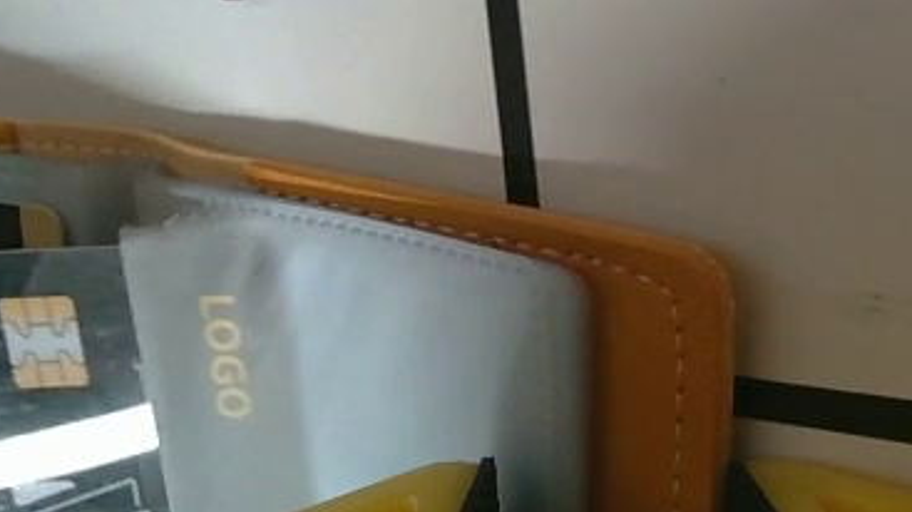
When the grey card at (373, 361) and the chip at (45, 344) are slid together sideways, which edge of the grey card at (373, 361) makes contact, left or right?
left
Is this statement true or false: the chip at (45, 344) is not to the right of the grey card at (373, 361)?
true
